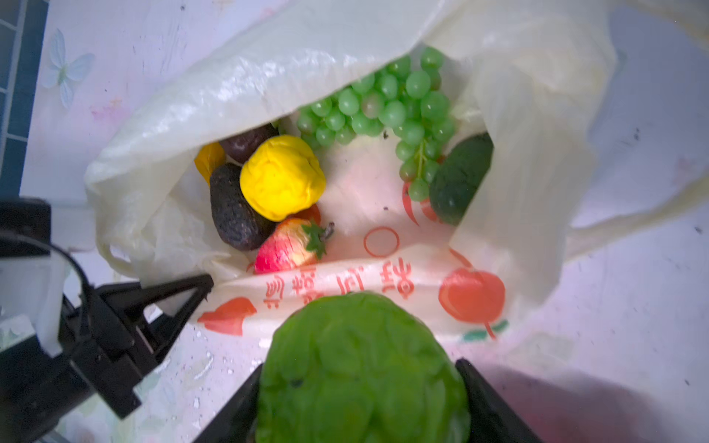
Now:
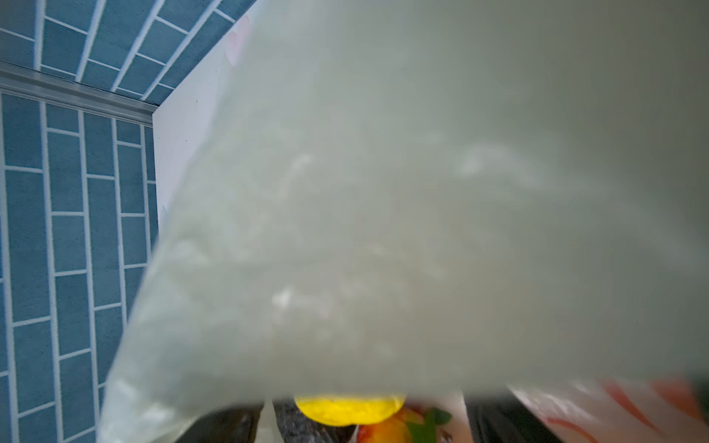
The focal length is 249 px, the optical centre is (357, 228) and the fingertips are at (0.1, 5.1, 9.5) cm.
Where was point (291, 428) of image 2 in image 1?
[229, 216]
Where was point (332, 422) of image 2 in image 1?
[261, 210]
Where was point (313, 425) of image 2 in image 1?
[248, 214]
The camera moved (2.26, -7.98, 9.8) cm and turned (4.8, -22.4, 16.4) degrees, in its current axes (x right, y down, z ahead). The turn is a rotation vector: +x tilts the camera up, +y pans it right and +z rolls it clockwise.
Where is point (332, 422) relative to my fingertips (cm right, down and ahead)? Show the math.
Match in image 1: (261, 210)
Lens distortion: small, but non-square pixels can throw off triangulation
Depth ≈ 13.7 cm
Right of the camera ≈ -1.4 cm
Down from the camera ≈ 10.0 cm
Offset = (right, down, depth) − fingertips = (-1.4, 10.0, 13.7) − (0.1, 5.1, 9.5) = (-1.5, 4.9, 4.2) cm
Would closing now pinch that exact spot? no
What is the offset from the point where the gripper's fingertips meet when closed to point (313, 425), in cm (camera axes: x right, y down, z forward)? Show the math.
Match in image 1: (248, 214)
Lens distortion: small, but non-square pixels can throw off triangulation
Depth ≈ 14.9 cm
Right of the camera ≈ -2.6 cm
Down from the camera ≈ 11.0 cm
Offset = (right, down, depth) − fingertips = (-2.6, 11.0, 14.9) − (0.1, 5.1, 9.5) = (-2.7, 5.9, 5.4) cm
Would closing now pinch that exact spot? no
